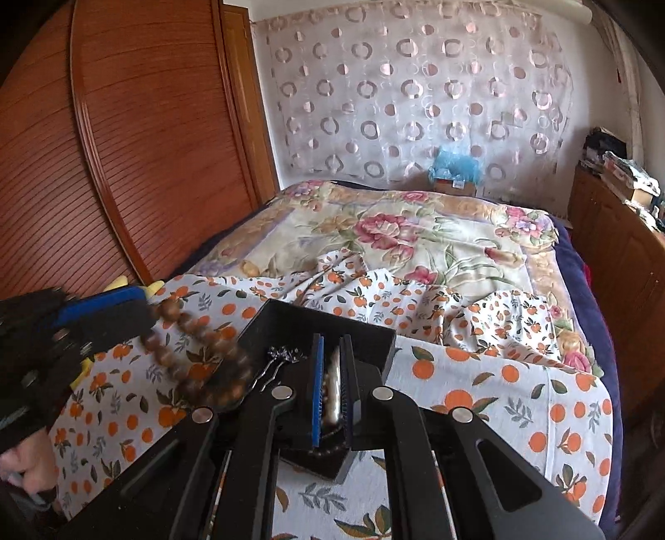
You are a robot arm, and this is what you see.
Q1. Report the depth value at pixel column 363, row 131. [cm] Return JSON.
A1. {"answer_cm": 166.8}

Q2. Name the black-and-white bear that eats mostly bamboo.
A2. Giant panda

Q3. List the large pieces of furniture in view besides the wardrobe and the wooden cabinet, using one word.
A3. Bed

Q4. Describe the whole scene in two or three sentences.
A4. A bedroom is seen from above a bed covered with floral and orange-fruit-patterned fabrics. A black gripper reaches over an open black box holding jewelry-like items, while a string of brown beads hangs blurred to the left. A reddish-brown wooden wardrobe stands on the left, a wooden cabinet on the right, and a patterned curtain hangs at the back.

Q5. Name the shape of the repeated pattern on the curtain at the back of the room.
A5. Circles and rings

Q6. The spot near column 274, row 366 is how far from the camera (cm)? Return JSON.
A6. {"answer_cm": 24.3}

